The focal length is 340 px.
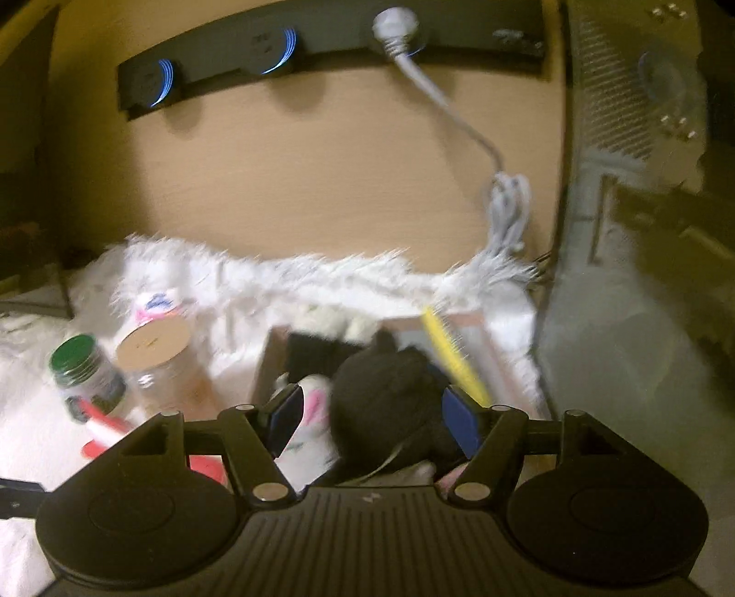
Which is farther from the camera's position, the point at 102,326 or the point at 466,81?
the point at 102,326

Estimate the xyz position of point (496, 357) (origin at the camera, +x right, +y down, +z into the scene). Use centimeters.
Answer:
(10.6, 3.7, 27.8)

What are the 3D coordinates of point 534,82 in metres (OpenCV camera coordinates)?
(0.165, -0.236, 0.262)

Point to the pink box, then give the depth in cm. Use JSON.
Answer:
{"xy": [494, 353], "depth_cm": 28.0}

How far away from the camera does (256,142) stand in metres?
0.325

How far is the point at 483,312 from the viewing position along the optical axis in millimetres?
317

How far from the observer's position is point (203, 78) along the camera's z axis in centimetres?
27.9

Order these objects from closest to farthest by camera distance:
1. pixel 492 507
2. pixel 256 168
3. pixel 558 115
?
1. pixel 492 507
2. pixel 558 115
3. pixel 256 168

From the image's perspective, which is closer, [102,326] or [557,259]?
[557,259]

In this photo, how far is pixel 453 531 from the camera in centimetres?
4.7

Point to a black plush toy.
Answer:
(386, 385)

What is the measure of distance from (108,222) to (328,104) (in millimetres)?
345

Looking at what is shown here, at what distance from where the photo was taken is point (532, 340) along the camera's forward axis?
312 millimetres

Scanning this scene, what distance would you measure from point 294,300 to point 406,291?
0.397 ft

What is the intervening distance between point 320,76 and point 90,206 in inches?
14.81

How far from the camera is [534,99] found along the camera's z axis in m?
0.271

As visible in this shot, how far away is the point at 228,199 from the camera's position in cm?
35.6

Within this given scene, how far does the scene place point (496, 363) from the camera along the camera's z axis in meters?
0.274

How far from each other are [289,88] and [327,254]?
0.191 m
